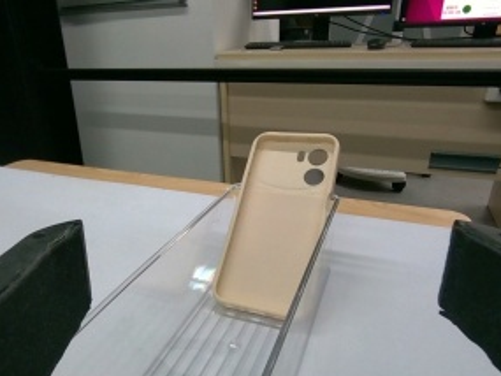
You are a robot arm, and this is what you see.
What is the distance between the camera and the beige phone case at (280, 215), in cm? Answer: 32.8 centimeters.
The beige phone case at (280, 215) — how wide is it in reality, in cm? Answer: 7.6 centimeters.
